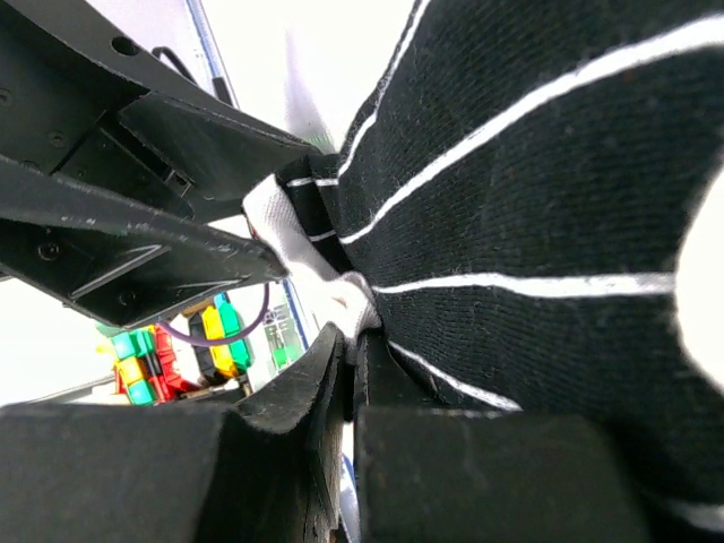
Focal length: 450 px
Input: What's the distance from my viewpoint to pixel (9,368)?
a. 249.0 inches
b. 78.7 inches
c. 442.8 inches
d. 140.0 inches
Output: b
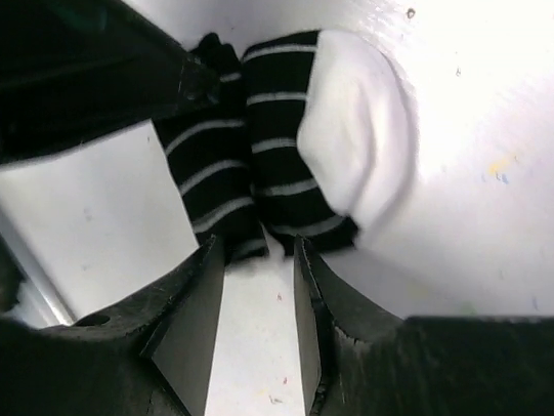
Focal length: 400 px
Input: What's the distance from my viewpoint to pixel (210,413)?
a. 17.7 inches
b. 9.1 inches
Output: b
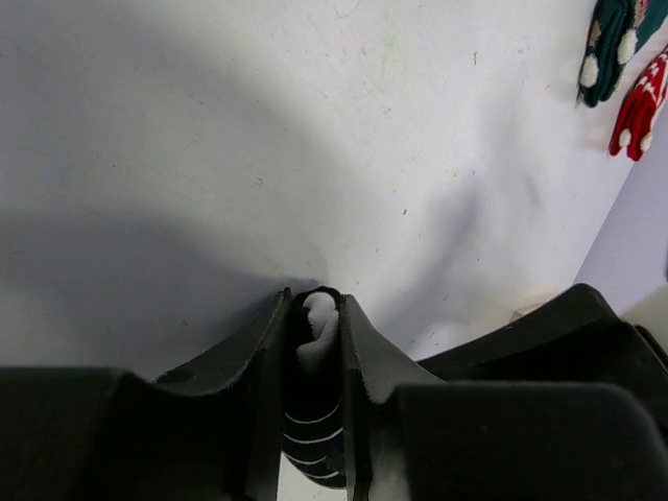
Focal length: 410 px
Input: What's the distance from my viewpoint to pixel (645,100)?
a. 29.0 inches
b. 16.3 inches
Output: b
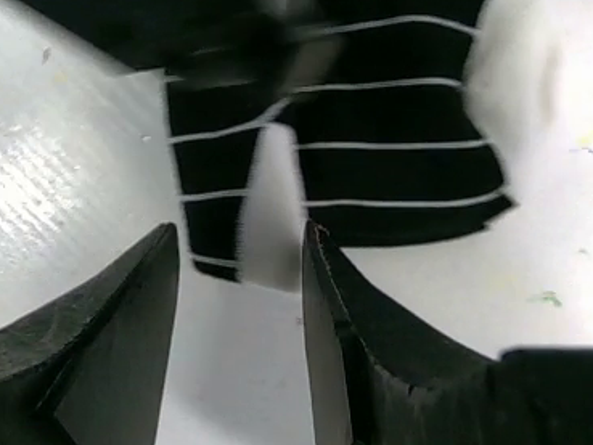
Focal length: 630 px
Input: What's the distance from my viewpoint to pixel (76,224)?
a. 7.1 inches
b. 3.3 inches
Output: a
